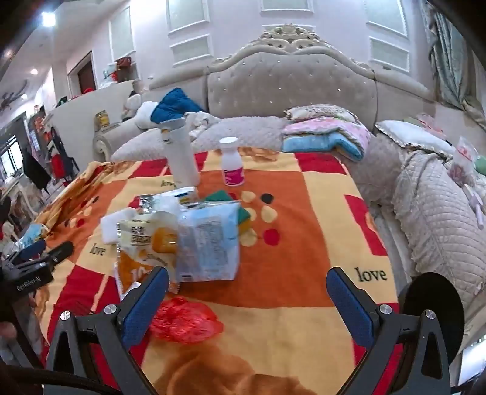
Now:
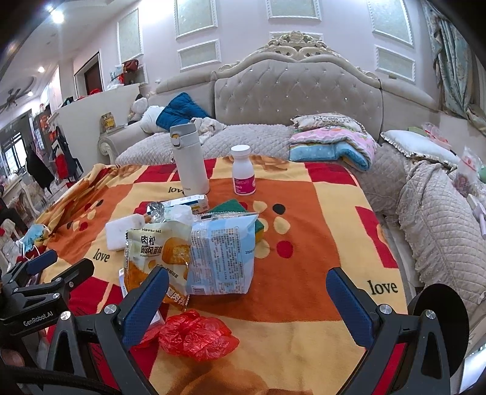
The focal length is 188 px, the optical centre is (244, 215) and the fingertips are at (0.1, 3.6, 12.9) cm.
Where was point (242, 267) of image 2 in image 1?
[226, 254]
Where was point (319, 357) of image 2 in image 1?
[306, 343]
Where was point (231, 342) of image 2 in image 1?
[216, 326]
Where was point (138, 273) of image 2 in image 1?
[130, 262]
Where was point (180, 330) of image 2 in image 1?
[168, 314]
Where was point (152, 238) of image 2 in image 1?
[141, 228]
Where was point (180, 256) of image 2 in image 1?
[169, 245]
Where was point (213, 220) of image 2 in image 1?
[198, 209]
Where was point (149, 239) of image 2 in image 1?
[139, 229]
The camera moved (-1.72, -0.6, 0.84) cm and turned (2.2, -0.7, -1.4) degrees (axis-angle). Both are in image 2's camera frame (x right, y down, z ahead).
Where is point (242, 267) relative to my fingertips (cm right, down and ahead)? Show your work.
In image 1: (226, 254)
Lens distortion: small
Without the rotation = (226, 254) rotated by (-2.2, 0.7, 1.4) degrees = (227, 261)
Shift in x = 227 - 242 = -15 px
Pixels from centre = 227 - 244 = -17 px
Depth = (focal length * move right - pixels from centre * move ahead) / shift = (188 * (-1.72) - (-17) * 0.84) / (-15) = (-323.36 - (-14.28)) / (-15) = -309.08 / (-15) = 20.6 cm
Right of the camera = (x - centre x) * depth / focal length = (242 - 244) * 20.6 / 188 = -0.2 cm
Down from the camera = (y - centre y) * depth / focal length = (267 - 215) * 20.6 / 188 = 5.7 cm
Offset = (right, down, depth) - fingertips = (-0.2, 5.7, 20.6) - (0.1, 3.6, 12.9) = (-0.3, 2.1, 7.7) cm
Would the fingertips close on that exact spot? no
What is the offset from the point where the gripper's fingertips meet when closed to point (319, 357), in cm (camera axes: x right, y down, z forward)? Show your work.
In image 1: (306, 343)
Lens distortion: too large to triangulate
Estimated depth ≈ 15.5 cm
Right of the camera ≈ 8.5 cm
Down from the camera ≈ 16.0 cm
Offset = (right, down, depth) - fingertips = (8.5, 16.0, 15.5) - (0.1, 3.6, 12.9) = (8.4, 12.4, 2.6) cm
Would the fingertips close on that exact spot? no
